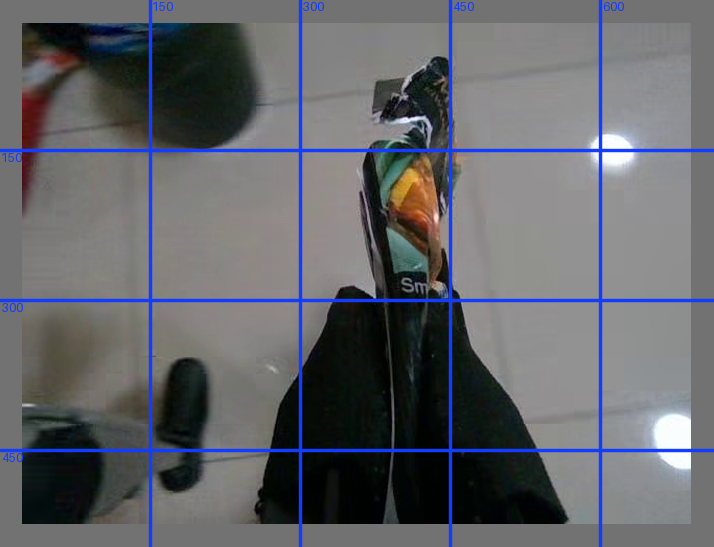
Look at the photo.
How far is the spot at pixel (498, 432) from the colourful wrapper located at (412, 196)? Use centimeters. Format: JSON {"result_cm": 5.0}
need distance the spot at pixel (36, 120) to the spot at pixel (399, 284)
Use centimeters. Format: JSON {"result_cm": 94.1}
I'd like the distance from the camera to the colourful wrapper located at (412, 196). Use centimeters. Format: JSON {"result_cm": 9.0}
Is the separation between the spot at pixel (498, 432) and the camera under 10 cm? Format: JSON {"result": true}
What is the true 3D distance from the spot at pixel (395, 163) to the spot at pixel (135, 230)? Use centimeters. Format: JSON {"result_cm": 73.1}
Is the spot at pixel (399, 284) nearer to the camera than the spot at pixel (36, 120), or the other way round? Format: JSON {"result": "spot at pixel (399, 284)"}
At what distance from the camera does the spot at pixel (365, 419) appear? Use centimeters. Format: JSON {"result_cm": 6.1}
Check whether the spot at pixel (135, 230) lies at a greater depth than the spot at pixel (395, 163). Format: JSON {"result": true}
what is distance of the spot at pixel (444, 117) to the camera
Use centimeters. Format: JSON {"result_cm": 12.4}
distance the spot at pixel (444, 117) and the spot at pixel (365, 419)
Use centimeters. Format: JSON {"result_cm": 9.5}
